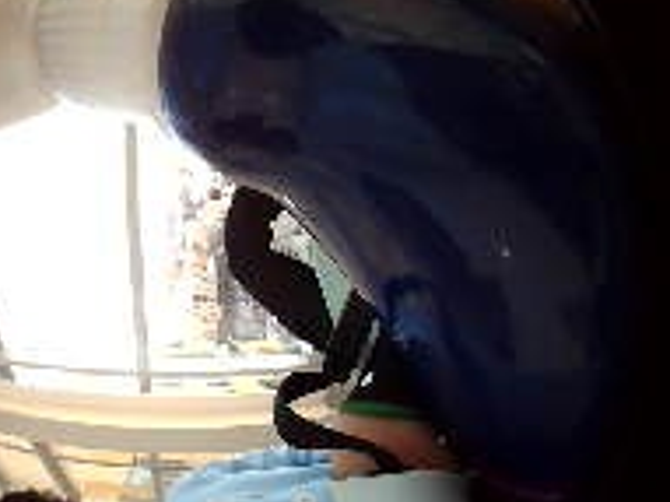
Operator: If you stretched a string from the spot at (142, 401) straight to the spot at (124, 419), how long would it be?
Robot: roughly 7 inches
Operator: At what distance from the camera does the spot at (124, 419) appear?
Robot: roughly 37 inches
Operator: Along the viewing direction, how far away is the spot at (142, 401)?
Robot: roughly 44 inches
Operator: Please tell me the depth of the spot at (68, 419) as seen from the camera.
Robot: roughly 29 inches
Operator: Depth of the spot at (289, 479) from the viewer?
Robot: roughly 16 inches
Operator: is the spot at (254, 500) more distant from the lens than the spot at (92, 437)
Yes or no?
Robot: no
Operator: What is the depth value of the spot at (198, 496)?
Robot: roughly 14 inches
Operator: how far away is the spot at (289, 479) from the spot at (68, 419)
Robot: roughly 53 inches
